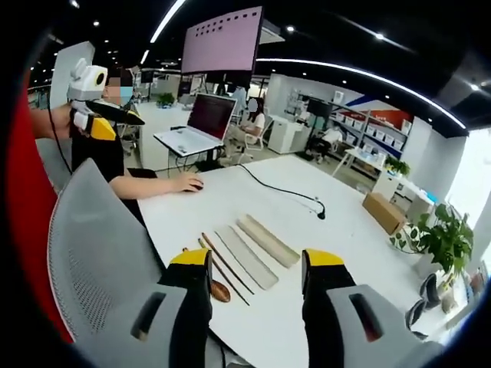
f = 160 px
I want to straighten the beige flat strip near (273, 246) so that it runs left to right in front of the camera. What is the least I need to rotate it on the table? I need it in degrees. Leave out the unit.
47
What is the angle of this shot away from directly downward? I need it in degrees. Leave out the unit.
60
